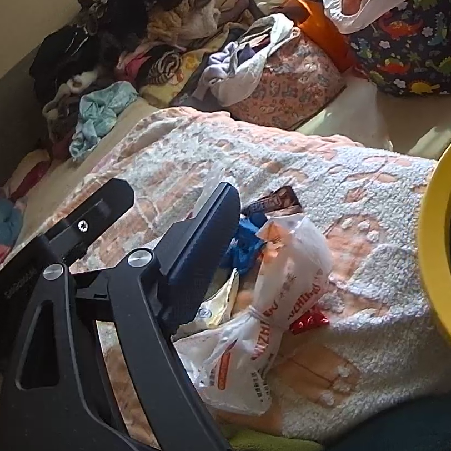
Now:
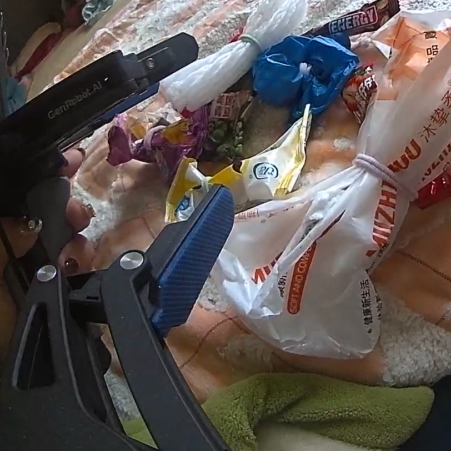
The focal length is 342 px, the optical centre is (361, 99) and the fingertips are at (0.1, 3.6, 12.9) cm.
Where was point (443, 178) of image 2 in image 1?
[308, 317]
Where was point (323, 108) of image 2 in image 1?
[246, 269]
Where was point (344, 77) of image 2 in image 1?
[255, 250]
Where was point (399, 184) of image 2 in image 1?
[270, 322]
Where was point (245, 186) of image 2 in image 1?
[195, 321]
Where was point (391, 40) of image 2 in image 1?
[266, 237]
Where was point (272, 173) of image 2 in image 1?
[208, 314]
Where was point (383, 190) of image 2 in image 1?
[261, 326]
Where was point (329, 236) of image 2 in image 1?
[234, 349]
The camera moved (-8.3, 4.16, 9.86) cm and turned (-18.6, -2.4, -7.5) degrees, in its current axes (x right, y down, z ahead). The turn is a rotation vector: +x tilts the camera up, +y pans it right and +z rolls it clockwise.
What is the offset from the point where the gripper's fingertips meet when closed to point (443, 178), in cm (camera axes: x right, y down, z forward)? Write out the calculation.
In image 1: (308, 317)
Lens distortion: too large to triangulate
Depth ~ 15.8 cm
Right of the camera ~ 3.9 cm
Down from the camera ~ 3.8 cm
Offset = (right, down, depth) - fingertips = (3.9, 3.8, 15.8) - (0.1, 3.6, 12.9) = (3.8, 0.2, 2.9) cm
Would the fingertips close on that exact spot? no
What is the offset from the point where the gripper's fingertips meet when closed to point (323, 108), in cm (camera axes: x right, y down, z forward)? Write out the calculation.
In image 1: (246, 269)
Lens distortion: too large to triangulate
Depth ~ 20.8 cm
Right of the camera = (x - centre x) * depth / focal length = (323 - 361) * 20.8 / 342 = -2.3 cm
Down from the camera = (y - centre y) * depth / focal length = (108 - 99) * 20.8 / 342 = 0.5 cm
Offset = (right, down, depth) - fingertips = (-2.3, 0.5, 20.8) - (0.1, 3.6, 12.9) = (-2.4, -3.1, 7.9) cm
Would the fingertips close on that exact spot? no
